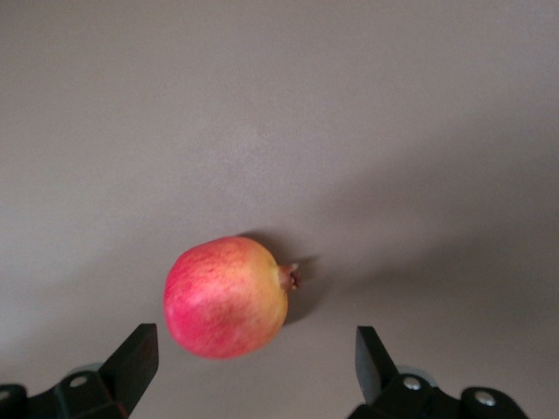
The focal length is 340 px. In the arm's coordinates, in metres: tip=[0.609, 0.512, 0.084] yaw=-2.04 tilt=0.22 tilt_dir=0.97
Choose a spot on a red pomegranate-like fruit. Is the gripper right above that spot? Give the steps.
Red pomegranate-like fruit: pixel (228, 297)
Going straight down, the gripper lands at: (273, 311)
Gap right in the picture ~ -0.022 m
Gap up in the picture ~ 0.012 m
Picture right, in the arm's axes = (cos(yaw), sin(yaw)) = (cos(-2.04), sin(-2.04)) = (-0.452, -0.892)
Picture up, in the arm's axes = (-sin(yaw), cos(yaw)) = (0.892, -0.452)
Move = gap right * picture right + gap up * picture up = -0.022 * (-0.452, -0.892) + 0.012 * (0.892, -0.452) = (0.021, 0.014) m
Target = tip + move = (0.609, 0.512) + (0.021, 0.014) = (0.630, 0.526) m
Distance to move = sqrt(0.021**2 + 0.014**2) = 0.025 m
Lined up (within 0.02 m)? 0.025 >= 0.02, so no
